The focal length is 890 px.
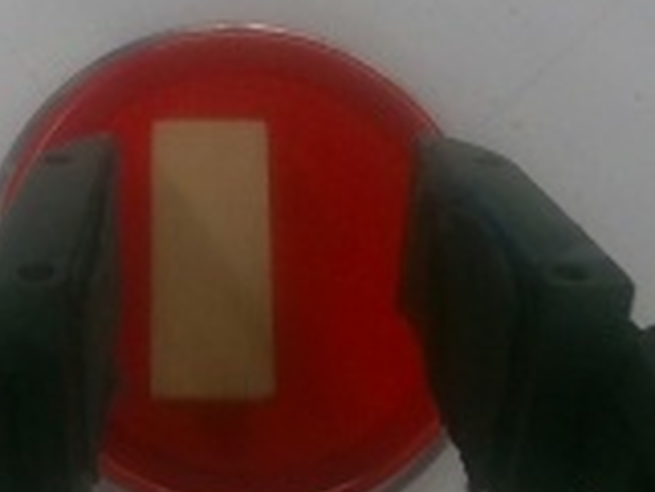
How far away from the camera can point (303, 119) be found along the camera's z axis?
143 mm

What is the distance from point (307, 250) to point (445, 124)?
0.041 meters

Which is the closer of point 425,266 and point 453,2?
point 425,266

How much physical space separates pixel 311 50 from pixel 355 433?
6.0 cm

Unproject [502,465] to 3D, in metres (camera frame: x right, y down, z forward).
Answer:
(0.015, 0.020, 0.084)

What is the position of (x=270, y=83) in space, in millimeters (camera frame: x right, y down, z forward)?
(-9, -27, 144)

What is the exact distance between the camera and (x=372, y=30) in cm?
16.3

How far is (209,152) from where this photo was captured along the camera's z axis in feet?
0.366

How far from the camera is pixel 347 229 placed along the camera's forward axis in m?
0.140

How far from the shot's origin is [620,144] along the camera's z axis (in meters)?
0.168

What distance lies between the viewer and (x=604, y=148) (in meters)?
0.167

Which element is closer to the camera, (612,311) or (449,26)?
(612,311)

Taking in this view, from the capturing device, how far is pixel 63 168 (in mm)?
93

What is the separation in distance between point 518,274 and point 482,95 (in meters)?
0.090

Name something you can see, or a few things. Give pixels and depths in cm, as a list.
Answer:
- round red dish [347, 278]: 13.8 cm

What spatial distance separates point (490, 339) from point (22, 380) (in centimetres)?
4.2

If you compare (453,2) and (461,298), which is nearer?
(461,298)

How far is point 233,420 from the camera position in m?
0.130
